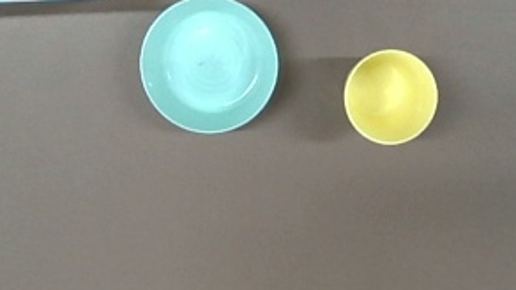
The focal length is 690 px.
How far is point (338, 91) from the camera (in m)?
0.639
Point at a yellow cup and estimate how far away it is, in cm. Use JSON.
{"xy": [391, 96], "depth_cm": 61.6}
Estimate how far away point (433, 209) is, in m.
0.652
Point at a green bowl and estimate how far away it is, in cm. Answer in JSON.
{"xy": [211, 55], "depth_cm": 63.5}
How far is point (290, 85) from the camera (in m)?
0.639
